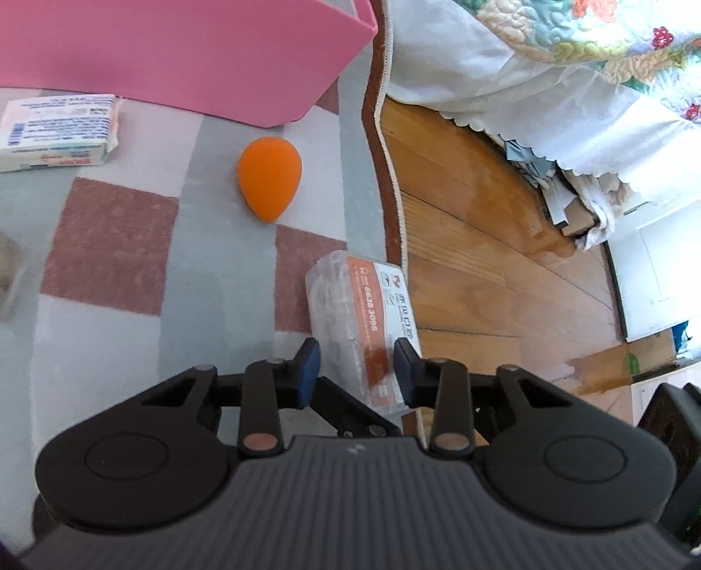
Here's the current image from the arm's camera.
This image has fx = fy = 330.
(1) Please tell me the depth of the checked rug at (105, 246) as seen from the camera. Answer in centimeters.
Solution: 13.0 cm from the camera.
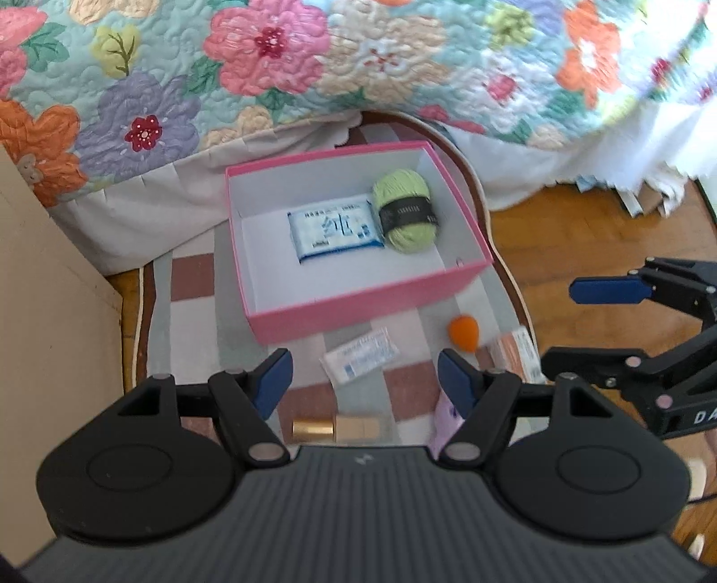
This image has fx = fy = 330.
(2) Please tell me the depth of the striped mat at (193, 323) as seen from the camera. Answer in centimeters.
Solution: 38.9 cm from the camera.
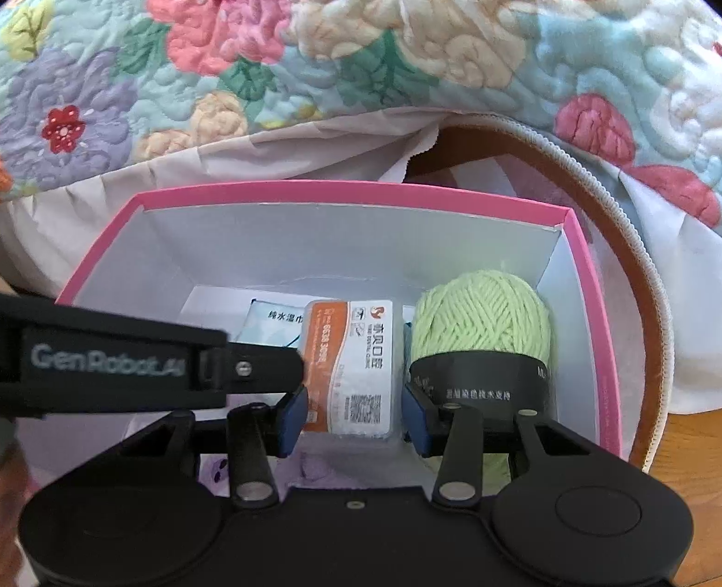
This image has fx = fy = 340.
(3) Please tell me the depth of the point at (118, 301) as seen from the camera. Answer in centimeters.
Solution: 19.7 cm from the camera.
